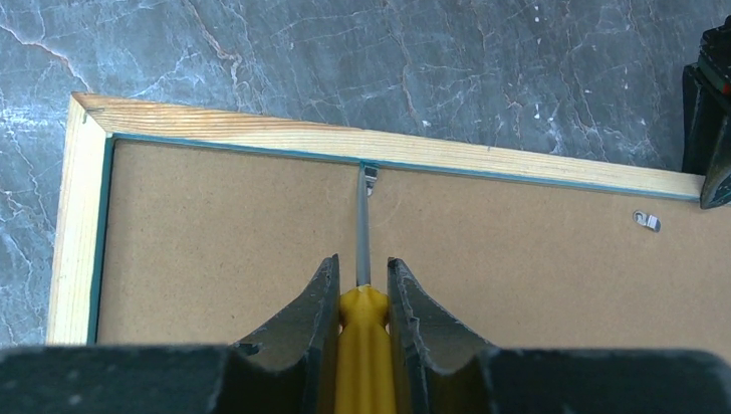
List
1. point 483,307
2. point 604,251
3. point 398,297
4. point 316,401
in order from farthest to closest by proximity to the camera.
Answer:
point 604,251, point 483,307, point 398,297, point 316,401

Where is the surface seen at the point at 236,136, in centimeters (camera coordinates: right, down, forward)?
(-5.9, -3.2, 20.0)

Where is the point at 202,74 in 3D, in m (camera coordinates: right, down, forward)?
(-0.079, -0.064, 0.212)

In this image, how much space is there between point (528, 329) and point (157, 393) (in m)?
0.241

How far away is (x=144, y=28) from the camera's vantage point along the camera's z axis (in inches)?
8.10

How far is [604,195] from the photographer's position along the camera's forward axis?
0.260 meters

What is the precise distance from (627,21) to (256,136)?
258mm

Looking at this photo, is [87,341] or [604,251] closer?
[87,341]

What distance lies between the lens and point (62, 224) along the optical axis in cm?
17.8

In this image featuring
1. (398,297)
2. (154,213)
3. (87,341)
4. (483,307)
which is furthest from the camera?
(483,307)

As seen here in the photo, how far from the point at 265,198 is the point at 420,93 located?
0.104 metres

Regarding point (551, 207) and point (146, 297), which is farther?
point (551, 207)

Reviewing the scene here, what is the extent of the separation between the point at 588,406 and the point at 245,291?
190 mm

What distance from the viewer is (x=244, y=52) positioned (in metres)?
0.218

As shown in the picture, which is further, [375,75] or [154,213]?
[375,75]

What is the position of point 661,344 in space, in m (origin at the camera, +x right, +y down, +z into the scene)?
(0.186, 0.086, 0.265)

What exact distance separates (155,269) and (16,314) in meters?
0.058

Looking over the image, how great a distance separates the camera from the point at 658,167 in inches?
11.34

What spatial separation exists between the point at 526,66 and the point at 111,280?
0.823ft

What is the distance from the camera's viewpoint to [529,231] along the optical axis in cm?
24.4

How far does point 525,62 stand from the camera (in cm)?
26.4

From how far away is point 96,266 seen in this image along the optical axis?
0.591 feet

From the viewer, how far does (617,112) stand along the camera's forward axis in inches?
11.06
